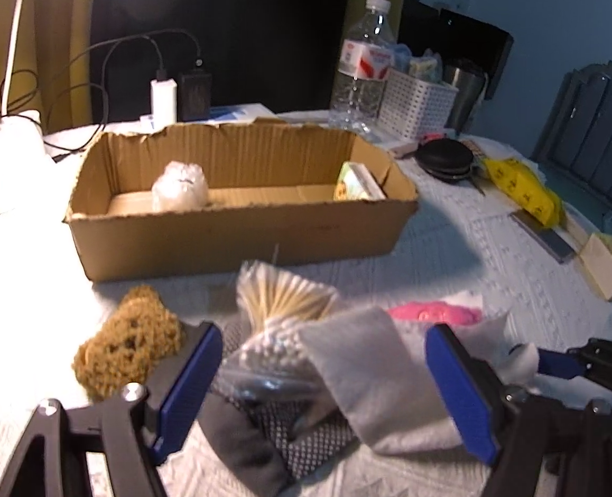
(1) How far does the white wrapped ball located at (180, 185) sit from the surface at (544, 231) in cm?
Solution: 45.4 centimetres
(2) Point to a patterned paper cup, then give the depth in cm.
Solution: patterned paper cup not found
(3) How far apart are the small carton located at (357, 183) and the surface at (352, 186) in real space, point to point in cm?
Solution: 0.6 centimetres
(4) Where in the image do you see a yellow packet, and how far from the camera (in cm)?
Solution: (525, 191), 39.2 centimetres
(5) At which pixel can you see a cardboard box, and how far away, in cm?
Solution: (239, 231), 20.5 centimetres
